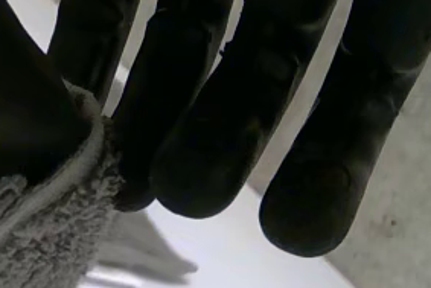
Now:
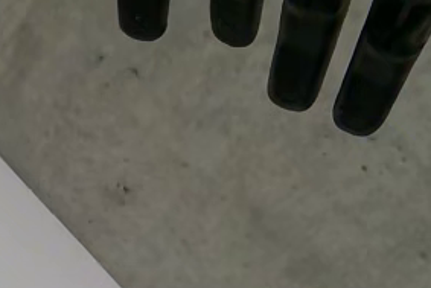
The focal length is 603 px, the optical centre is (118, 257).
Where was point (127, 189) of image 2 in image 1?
[394, 222]
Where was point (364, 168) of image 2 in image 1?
out of view
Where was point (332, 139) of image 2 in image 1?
out of view
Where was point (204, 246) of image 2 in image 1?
out of view
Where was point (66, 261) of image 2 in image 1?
out of view
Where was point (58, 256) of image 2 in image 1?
out of view
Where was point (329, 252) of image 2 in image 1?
out of view
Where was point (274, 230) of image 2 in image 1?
out of view
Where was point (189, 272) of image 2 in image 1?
out of view
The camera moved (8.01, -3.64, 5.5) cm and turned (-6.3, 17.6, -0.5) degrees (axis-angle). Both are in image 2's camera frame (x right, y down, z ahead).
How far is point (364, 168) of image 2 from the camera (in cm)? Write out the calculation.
Same point in image 1: out of view, so can't triangulate
Depth by eye ≈ 56.1 cm
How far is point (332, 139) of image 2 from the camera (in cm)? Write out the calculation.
Same point in image 1: out of view, so can't triangulate
Depth by eye ≈ 56.4 cm
